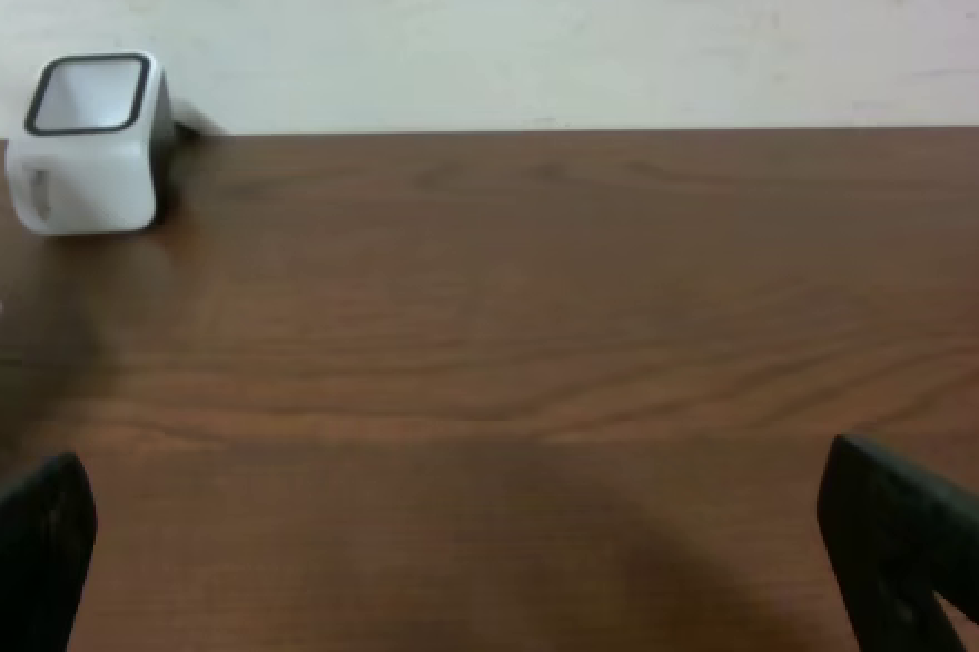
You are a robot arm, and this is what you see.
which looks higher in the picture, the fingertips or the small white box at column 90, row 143 the small white box at column 90, row 143
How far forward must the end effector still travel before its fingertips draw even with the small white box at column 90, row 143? 14.2 in
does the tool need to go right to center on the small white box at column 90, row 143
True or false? false
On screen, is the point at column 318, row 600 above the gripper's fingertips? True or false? false
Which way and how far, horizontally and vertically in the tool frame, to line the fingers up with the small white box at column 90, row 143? left by 8.7 in, down by 2.2 in
